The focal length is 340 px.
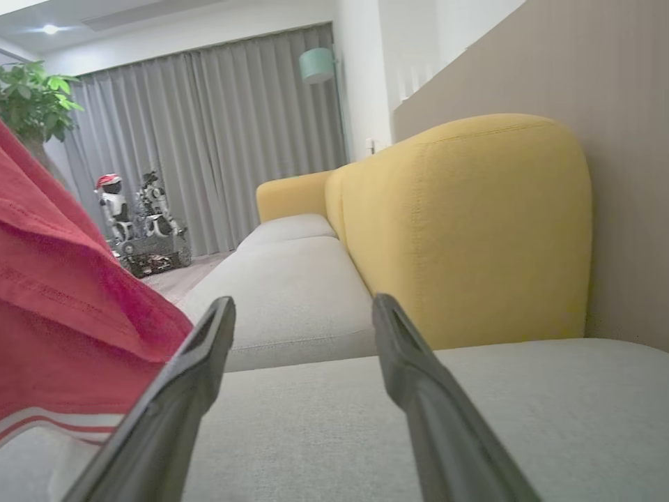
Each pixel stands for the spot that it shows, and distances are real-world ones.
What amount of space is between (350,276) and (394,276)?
1.062 feet

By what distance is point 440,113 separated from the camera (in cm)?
123.1

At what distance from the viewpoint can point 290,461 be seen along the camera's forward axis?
284 millimetres

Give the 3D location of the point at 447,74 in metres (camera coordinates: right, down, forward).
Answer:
(0.340, -0.536, 1.127)

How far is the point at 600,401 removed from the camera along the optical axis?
0.335 m

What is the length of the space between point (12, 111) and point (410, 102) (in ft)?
10.187

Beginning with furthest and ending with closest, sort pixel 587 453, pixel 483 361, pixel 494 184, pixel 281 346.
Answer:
pixel 281 346
pixel 494 184
pixel 483 361
pixel 587 453

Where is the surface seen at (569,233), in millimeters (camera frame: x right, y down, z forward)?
(363, -26, 568)

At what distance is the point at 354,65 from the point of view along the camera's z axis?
8.629ft

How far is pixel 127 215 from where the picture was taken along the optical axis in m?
3.425

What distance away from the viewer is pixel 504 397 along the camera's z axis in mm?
352

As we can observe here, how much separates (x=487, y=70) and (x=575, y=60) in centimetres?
30.6

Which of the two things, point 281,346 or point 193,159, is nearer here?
point 281,346

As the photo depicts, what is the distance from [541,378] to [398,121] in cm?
157.2

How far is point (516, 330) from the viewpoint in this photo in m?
0.596

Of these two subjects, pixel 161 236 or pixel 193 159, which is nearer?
pixel 161 236

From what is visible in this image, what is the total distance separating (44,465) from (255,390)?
23.3 cm

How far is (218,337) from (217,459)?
275mm

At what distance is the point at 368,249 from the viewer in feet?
2.998

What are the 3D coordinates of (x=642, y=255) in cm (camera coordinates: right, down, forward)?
(43.7, 0.7, 51.9)

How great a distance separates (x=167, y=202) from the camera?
3.314 meters

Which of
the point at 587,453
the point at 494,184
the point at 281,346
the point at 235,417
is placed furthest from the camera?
the point at 281,346

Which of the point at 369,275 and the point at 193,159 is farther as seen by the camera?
the point at 193,159
